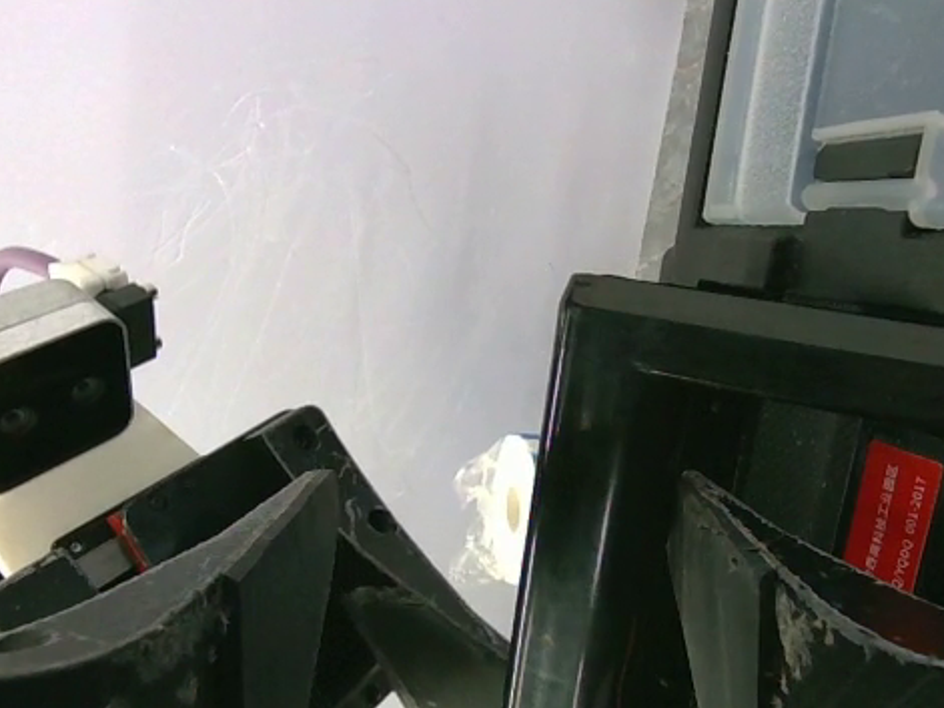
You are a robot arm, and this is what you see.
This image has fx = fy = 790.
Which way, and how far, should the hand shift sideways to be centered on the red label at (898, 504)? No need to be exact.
Right 6 centimeters.
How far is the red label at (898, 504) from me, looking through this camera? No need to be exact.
Around 11 centimeters.
